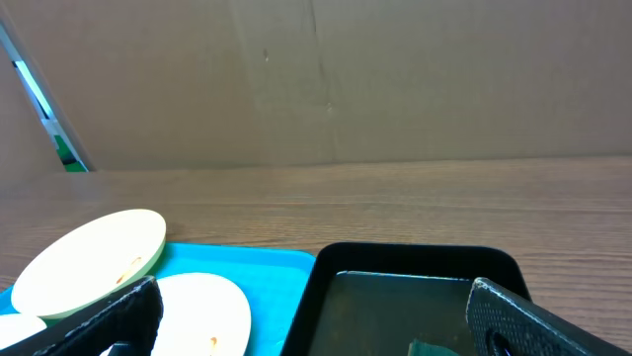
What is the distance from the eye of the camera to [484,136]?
550 millimetres

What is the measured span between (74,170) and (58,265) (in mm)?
710

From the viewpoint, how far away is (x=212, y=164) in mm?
755

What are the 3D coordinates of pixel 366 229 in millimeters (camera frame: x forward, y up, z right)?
(437, -72, 73)

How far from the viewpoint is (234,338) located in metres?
0.295

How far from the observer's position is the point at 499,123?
20.93 inches

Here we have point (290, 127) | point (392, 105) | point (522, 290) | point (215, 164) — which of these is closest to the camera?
point (522, 290)

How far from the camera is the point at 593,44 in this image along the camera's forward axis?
0.448 metres

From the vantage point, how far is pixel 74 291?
1.328ft

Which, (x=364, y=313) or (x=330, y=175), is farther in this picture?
(x=330, y=175)

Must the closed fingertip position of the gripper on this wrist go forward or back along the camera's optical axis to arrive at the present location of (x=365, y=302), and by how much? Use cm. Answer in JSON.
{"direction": "forward", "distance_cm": 22.4}

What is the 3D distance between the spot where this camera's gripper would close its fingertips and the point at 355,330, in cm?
22.7

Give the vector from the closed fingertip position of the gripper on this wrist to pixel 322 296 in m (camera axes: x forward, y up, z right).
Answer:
(0.232, -0.087, 0.010)

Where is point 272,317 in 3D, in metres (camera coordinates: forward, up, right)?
(0.320, -0.141, -0.041)

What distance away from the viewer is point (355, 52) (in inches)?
21.38

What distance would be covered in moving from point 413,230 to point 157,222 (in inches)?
14.27

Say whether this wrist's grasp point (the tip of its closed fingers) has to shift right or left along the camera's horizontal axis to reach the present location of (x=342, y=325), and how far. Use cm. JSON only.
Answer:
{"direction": "right", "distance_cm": 2.7}

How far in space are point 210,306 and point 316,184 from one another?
301 mm

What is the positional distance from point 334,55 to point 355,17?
0.069 meters

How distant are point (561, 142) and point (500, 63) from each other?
0.558 ft

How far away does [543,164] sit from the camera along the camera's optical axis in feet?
1.693

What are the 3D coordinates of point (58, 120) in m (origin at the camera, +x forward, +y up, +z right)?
(0.851, 0.152, -0.683)

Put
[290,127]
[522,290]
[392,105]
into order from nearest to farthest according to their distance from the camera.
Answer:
1. [522,290]
2. [392,105]
3. [290,127]

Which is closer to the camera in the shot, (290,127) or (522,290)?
(522,290)

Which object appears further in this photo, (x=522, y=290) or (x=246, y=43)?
(x=246, y=43)

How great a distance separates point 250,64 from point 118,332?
592 millimetres

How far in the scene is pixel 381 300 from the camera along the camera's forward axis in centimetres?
31.9
